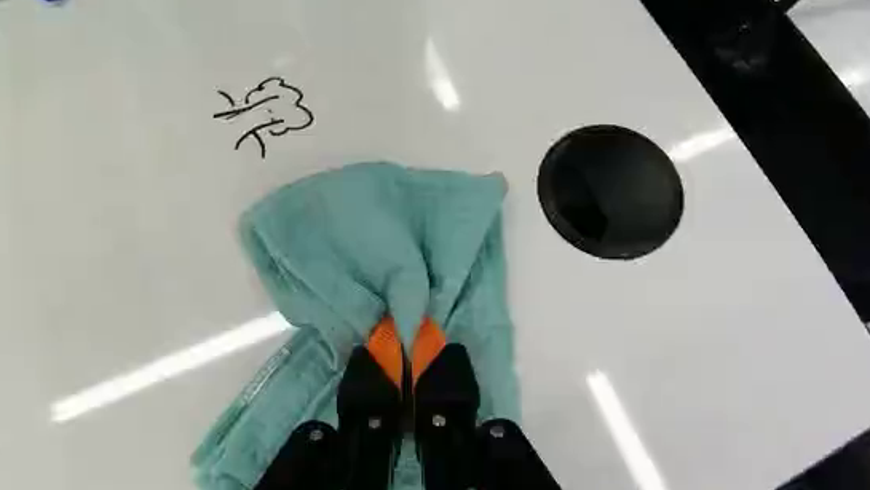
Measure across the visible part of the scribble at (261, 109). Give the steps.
True size ≈ 4.9 cm
Edges: (236, 126), (297, 86)
Size in the image = √((297 − 236)² + (126 − 86)²) = 73 px
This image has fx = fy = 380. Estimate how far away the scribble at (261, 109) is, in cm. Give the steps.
Distance from the camera = focal length × true size / size in the image = 380 × 4.9 / 73 = 25.5 cm
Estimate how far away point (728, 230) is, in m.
0.233
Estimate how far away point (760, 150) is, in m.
0.271
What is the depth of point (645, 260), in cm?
22.8
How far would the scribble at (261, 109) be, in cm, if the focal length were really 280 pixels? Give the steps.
Distance from the camera = focal length × true size / size in the image = 280 × 4.9 / 73 = 18.8 cm
